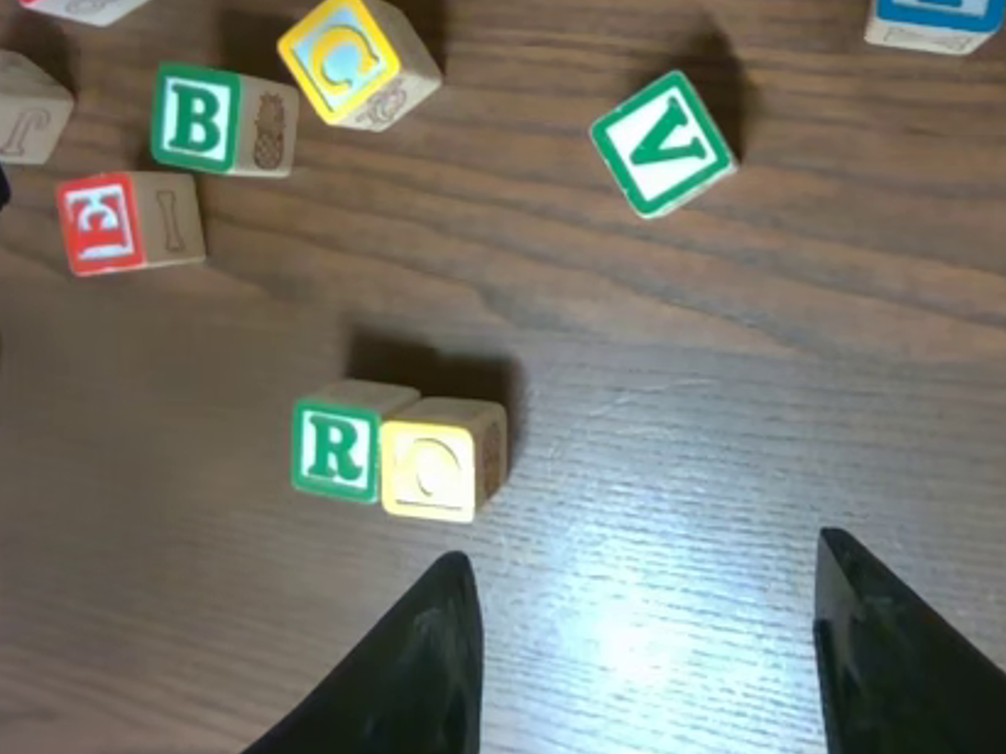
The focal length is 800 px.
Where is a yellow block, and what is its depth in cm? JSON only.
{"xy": [341, 59], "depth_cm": 22.9}
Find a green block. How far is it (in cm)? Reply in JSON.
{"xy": [662, 145], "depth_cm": 21.3}
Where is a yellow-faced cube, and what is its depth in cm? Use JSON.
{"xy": [444, 439], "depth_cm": 23.8}
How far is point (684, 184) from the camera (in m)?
0.213
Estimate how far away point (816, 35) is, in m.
0.230
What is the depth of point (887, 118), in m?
0.229
